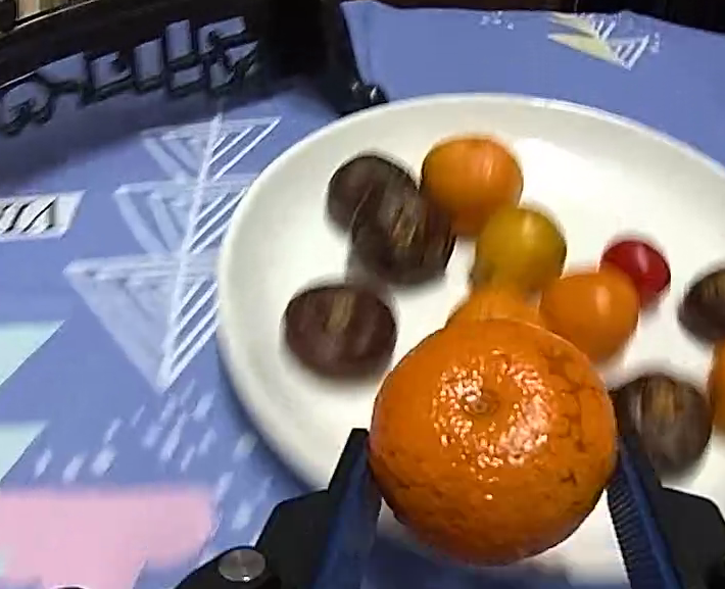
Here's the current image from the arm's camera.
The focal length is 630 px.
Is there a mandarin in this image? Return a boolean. true
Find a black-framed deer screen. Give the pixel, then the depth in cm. can't see any black-framed deer screen
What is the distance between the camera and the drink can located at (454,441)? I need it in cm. not in view
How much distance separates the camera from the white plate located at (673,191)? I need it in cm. 29.1
